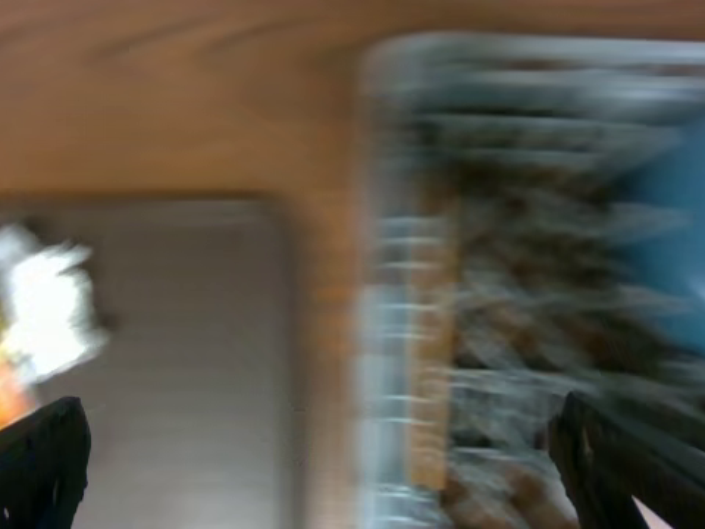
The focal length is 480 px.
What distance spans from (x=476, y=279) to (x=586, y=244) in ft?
0.286

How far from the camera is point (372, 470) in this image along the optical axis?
352 millimetres

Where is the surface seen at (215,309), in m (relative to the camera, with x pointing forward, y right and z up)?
(0.365, -0.107, -0.035)

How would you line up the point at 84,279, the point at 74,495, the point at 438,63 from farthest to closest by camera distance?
the point at 84,279 > the point at 438,63 > the point at 74,495

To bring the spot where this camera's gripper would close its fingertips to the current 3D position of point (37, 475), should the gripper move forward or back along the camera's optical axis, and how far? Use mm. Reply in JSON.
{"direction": "back", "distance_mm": 20}

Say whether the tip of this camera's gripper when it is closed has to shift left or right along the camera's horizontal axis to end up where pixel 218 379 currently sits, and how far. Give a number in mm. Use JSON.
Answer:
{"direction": "left", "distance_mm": 94}

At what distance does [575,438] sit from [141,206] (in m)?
0.362

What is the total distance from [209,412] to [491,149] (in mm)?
303

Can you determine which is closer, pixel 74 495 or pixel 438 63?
pixel 74 495

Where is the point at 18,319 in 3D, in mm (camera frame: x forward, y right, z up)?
(336, -251, -41)

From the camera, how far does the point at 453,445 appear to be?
352mm

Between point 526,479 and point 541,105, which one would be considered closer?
point 526,479

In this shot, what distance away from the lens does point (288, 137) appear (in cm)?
40.1

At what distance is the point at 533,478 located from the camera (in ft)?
1.160

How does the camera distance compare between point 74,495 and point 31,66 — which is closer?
point 74,495

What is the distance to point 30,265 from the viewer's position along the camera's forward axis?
0.348 metres

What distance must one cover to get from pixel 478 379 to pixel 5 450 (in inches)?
13.11

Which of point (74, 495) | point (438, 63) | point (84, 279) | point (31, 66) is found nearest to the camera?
point (74, 495)

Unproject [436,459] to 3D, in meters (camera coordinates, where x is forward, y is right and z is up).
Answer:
(0.350, 0.060, -0.141)

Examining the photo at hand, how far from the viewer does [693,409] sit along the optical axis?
0.367 metres

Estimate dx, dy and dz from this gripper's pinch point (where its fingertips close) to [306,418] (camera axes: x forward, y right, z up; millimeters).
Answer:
(262, -27, -81)

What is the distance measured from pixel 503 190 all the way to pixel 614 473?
1.088 ft

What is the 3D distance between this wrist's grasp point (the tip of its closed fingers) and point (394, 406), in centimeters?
26.9

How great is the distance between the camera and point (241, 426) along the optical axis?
13.84 inches

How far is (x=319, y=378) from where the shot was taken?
0.362 meters

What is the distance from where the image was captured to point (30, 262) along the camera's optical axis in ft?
1.143

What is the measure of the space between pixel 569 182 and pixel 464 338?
14.8 cm
